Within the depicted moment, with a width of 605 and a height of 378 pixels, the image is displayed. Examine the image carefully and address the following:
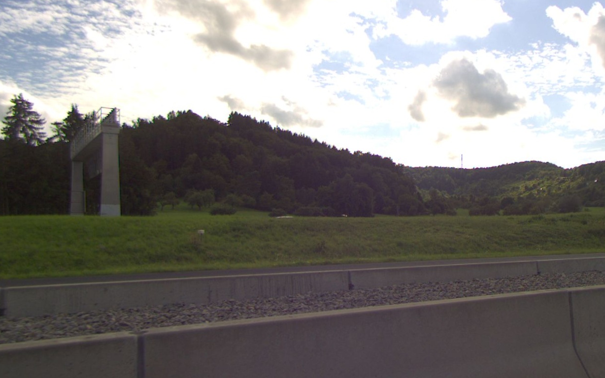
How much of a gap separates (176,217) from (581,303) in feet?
82.8

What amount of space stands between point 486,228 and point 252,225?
639 inches

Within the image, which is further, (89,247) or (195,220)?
(195,220)

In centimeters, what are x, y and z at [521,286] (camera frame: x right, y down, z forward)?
(264, 113, 552)

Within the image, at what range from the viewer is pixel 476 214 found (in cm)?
4097

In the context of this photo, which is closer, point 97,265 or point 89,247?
point 97,265

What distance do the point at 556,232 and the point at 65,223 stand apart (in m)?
30.4

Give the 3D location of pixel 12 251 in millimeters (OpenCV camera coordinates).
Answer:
(-10613, 2267, 19261)

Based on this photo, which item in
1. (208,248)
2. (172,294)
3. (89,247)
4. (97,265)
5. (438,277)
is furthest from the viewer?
(208,248)

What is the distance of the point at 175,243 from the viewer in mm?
22119

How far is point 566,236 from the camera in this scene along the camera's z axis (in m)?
32.4

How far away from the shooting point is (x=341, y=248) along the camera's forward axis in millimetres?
23948

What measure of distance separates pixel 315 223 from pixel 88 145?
2356 cm

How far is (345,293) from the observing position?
5.08 meters

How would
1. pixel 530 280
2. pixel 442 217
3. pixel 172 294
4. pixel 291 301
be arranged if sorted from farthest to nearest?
pixel 442 217 > pixel 530 280 > pixel 172 294 > pixel 291 301

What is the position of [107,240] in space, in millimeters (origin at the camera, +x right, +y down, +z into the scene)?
(-8054, 2113, 21353)

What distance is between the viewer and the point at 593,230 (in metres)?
34.6

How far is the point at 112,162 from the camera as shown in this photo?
33895mm

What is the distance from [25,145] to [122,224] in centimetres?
6580

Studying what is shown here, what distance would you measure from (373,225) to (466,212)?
15.4 metres

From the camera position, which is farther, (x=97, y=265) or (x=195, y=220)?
(x=195, y=220)

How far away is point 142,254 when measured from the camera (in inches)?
813

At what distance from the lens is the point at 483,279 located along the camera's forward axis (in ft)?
19.4
